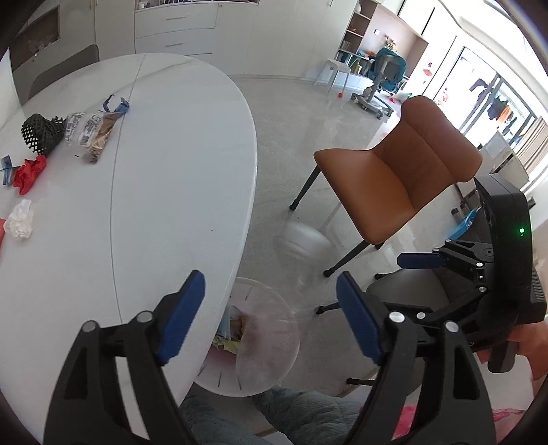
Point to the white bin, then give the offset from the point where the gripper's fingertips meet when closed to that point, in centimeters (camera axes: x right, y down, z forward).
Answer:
(239,376), offset (-7.2, 32.9, 27.0)

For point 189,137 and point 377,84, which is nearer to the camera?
point 189,137

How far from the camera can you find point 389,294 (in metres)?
0.573

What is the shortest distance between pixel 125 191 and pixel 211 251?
0.140 meters

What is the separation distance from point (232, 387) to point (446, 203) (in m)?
2.552

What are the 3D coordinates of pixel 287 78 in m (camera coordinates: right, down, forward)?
(0.216, -1.847, 2.228)

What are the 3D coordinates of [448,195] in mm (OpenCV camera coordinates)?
(2172, -340, 1862)

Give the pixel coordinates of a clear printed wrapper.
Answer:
[91, 134]

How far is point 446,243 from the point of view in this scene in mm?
180

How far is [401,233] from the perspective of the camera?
1341mm

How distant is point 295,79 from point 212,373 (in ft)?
9.655

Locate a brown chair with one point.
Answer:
(404,178)

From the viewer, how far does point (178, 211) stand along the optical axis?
0.222 metres

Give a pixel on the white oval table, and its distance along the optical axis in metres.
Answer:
(154, 205), 0.219 metres

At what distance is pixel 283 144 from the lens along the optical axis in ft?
4.931

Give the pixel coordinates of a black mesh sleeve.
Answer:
[41,134]

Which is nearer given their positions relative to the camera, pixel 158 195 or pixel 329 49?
pixel 158 195

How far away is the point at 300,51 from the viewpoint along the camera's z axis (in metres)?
1.892

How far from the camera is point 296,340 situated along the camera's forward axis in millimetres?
383

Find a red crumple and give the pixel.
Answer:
[29,173]

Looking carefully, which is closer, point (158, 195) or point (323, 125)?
point (158, 195)

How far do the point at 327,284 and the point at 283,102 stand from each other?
1.760 meters

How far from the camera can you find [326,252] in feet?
3.665
